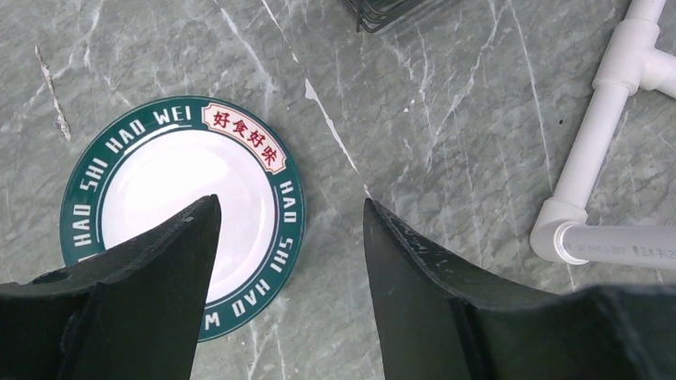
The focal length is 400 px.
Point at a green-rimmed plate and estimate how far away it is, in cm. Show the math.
Pixel: (186, 148)
Opposite edges: (88, 148), (294, 265)
Size in pixels = sqrt((294 - 88)^2 + (265 - 148)^2) = 237 px
Actual size ≈ 19.9 cm
Distance from the camera = focal length * actual size / size in pixels = 400 * 19.9 / 237 = 33.6 cm
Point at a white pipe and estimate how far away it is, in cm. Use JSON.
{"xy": [661, 247], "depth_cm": 21.7}
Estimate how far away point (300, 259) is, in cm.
35.2
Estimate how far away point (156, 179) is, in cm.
34.7
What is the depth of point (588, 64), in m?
0.38
